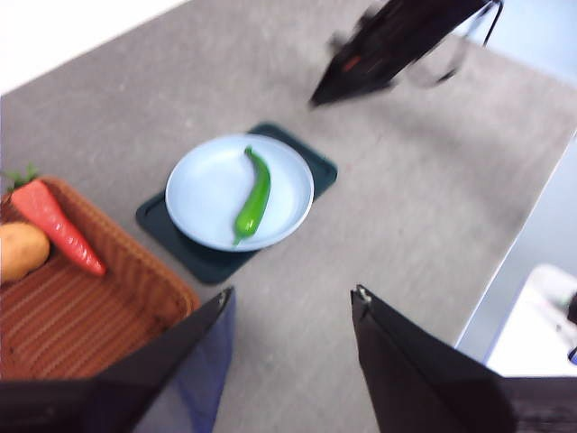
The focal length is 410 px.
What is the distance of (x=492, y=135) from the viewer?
0.69 metres

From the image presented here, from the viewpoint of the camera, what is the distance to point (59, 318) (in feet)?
1.52

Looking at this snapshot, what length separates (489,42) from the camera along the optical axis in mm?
857

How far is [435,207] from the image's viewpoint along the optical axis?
1.969ft

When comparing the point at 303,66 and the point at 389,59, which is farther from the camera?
the point at 303,66

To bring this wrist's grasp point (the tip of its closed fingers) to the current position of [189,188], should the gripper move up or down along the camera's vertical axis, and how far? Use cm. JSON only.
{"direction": "up", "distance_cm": 6.9}

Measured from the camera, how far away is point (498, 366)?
1.555ft

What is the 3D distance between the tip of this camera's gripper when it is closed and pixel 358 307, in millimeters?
22

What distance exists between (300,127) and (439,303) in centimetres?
35.1

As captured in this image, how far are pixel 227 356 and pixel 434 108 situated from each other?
69.9cm

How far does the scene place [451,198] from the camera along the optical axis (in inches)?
24.12

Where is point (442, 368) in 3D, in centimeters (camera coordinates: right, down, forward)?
(2.9, 3.0, 8.1)

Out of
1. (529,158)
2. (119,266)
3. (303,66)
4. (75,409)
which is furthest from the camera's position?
(303,66)

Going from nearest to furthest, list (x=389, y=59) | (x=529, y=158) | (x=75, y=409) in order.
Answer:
(x=75, y=409), (x=389, y=59), (x=529, y=158)

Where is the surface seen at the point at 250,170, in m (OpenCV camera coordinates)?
(-0.068, -0.070, 0.617)

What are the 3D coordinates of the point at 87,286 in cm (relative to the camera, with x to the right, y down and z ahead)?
(-24.7, 8.2, 48.7)

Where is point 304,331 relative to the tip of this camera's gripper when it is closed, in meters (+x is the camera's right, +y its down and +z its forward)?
(0.011, 0.108, 0.351)

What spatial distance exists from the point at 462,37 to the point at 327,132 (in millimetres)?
412

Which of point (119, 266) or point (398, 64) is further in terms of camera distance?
point (119, 266)

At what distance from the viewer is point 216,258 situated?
52.9cm

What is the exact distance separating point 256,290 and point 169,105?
14.59 inches

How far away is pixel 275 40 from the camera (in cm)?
81.5

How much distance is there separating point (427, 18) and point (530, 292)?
0.36 metres

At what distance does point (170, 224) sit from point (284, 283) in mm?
176

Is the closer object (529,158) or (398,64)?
(398,64)

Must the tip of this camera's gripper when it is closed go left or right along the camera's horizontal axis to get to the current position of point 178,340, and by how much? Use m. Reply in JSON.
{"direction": "left", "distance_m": 0.027}

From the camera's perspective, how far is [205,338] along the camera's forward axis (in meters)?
0.10
